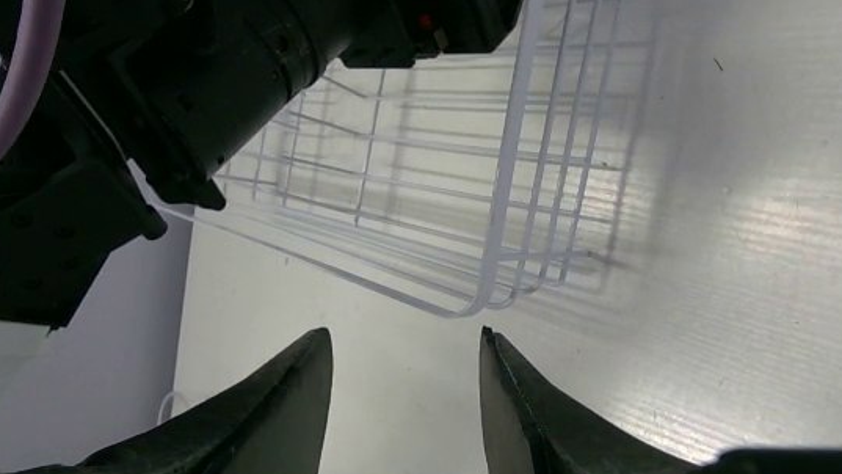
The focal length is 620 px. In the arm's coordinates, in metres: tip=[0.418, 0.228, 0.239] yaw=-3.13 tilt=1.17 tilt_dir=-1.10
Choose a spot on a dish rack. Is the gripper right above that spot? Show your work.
Dish rack: pixel (452, 184)
Spot straight below the gripper: (745, 336)
Offset right in the image ≈ -0.195 m
Offset up in the image ≈ 0.107 m
Image right, in the arm's axes = (cos(yaw), sin(yaw)) = (cos(-3.13), sin(-3.13)) = (-1.000, -0.012)
Image up, in the arm's axes = (-sin(yaw), cos(yaw)) = (0.012, -1.000)
Move = offset right × image right + offset up × image up = -0.195 × (-1.000, -0.012) + 0.107 × (0.012, -1.000) = (0.196, -0.105) m
New position = tip + move = (0.418, 0.228) + (0.196, -0.105) = (0.614, 0.123) m
Length of the move = √(0.196² + (-0.105)²) = 0.222 m
Lined up (within 0.02 m)? 0.222 ≥ 0.02, so no
